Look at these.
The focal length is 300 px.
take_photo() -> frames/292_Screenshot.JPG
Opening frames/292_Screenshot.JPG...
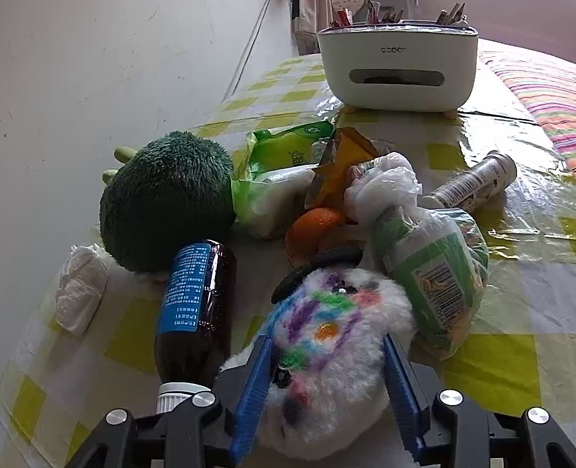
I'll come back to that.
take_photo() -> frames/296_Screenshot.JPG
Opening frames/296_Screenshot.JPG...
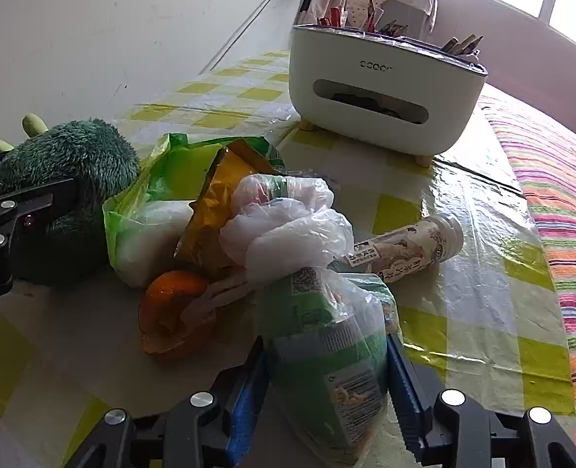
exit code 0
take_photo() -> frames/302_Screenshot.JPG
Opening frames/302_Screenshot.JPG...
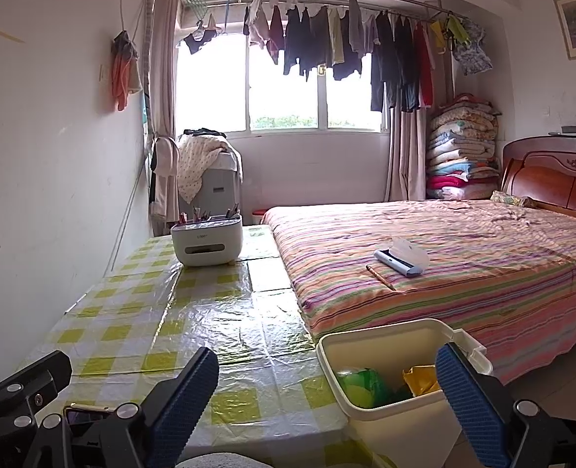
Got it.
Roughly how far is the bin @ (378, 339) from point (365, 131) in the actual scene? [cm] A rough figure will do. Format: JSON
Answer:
{"estimate_cm": 299}
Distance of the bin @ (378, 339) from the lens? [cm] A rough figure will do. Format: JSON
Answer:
{"estimate_cm": 43}
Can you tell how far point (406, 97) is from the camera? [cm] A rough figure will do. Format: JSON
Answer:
{"estimate_cm": 250}
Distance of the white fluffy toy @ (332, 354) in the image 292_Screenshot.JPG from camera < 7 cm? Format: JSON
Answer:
{"estimate": false}
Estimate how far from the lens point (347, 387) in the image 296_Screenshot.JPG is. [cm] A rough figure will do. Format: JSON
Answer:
{"estimate_cm": 9}
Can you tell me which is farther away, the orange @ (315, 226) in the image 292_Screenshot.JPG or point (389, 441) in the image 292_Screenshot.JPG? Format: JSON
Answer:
{"estimate": "orange @ (315, 226) in the image 292_Screenshot.JPG"}
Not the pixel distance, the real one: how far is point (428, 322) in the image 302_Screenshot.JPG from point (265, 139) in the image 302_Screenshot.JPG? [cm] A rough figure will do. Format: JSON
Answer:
{"estimate_cm": 277}
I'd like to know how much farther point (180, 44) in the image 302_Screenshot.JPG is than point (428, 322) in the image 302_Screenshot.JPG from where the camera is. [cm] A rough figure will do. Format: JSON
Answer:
{"estimate_cm": 167}
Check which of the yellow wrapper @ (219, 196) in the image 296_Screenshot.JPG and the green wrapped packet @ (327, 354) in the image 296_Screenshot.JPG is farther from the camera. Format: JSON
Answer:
{"estimate": "yellow wrapper"}
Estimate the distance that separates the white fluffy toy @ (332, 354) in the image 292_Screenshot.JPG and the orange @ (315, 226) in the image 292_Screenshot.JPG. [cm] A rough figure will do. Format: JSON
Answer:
{"estimate_cm": 9}
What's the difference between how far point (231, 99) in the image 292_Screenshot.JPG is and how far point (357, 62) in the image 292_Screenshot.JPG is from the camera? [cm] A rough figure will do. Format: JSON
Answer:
{"estimate_cm": 26}
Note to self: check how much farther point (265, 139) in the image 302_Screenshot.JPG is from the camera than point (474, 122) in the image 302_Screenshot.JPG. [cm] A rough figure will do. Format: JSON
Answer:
{"estimate_cm": 61}
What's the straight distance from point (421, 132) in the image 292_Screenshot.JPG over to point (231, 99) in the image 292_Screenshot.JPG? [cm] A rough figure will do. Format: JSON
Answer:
{"estimate_cm": 41}
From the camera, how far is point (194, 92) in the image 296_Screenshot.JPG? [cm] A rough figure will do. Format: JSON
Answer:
{"estimate_cm": 43}
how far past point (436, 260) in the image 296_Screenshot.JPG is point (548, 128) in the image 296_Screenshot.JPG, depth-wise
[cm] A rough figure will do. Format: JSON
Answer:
{"estimate_cm": 43}
